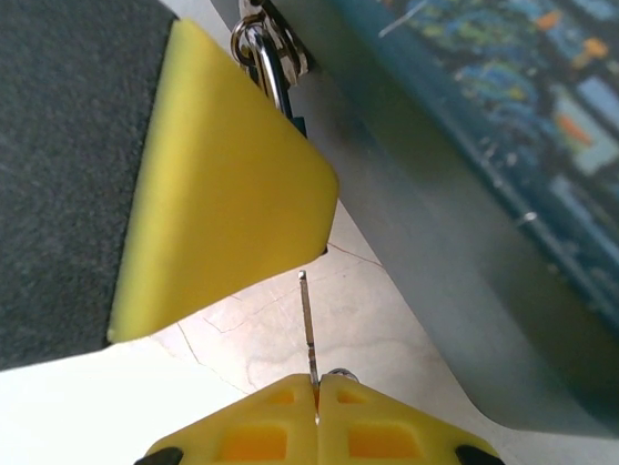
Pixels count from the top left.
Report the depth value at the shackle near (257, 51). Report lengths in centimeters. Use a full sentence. From where the picture was taken, the shackle near (257, 51) is about 8.0cm away.
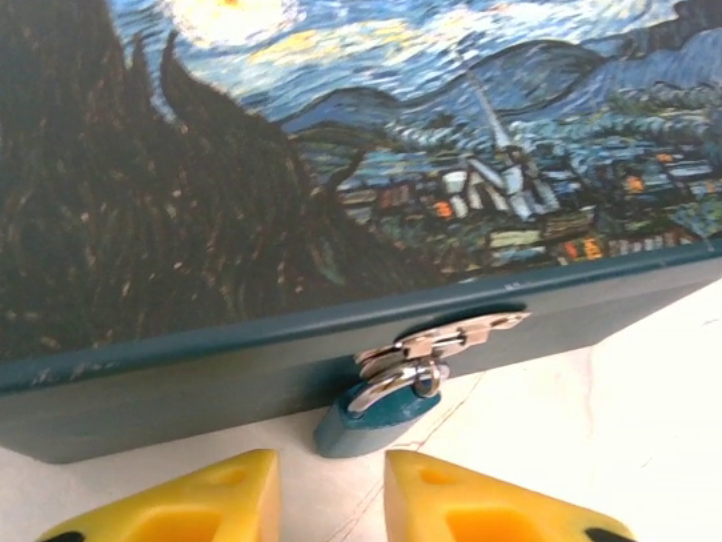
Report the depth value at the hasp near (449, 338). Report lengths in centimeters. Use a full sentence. From where the picture was taken, the hasp near (449, 338) is about 8.7cm away.
